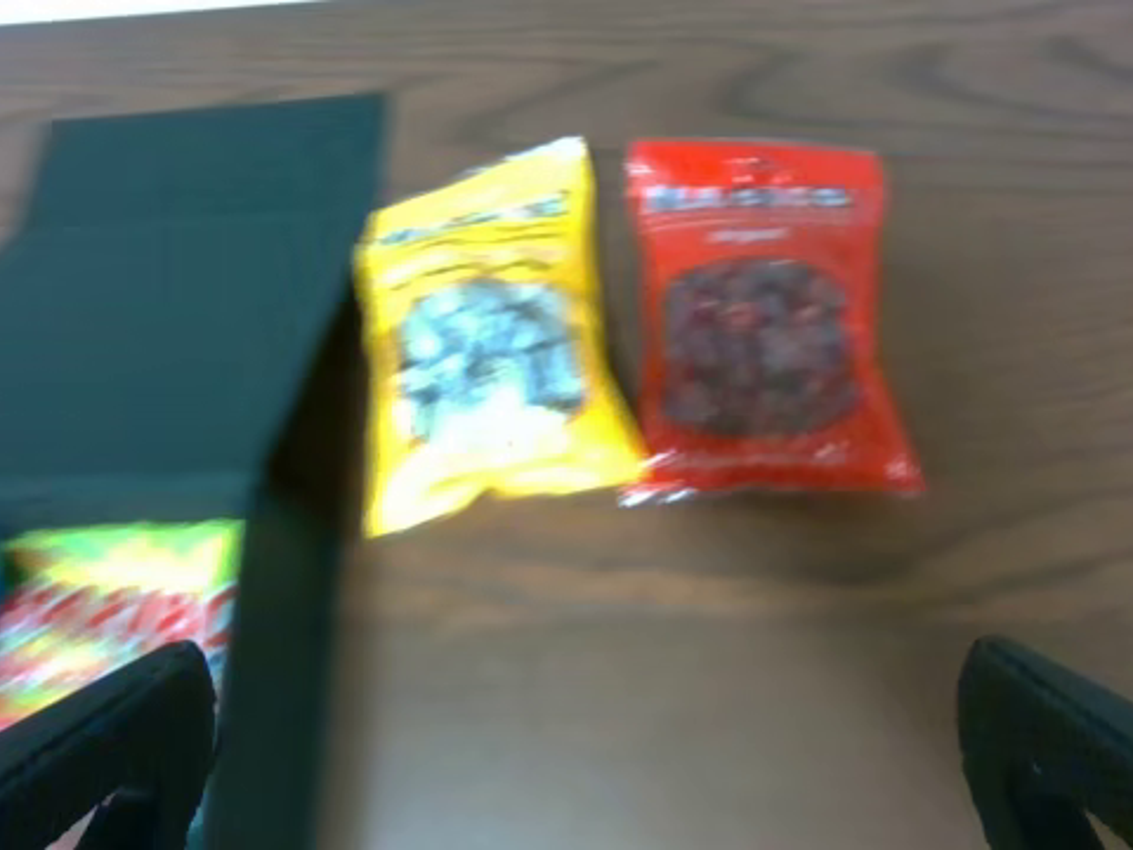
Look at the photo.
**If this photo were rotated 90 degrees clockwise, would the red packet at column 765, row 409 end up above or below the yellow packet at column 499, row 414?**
below

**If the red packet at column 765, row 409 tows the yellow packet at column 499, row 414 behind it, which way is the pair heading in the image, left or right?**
right

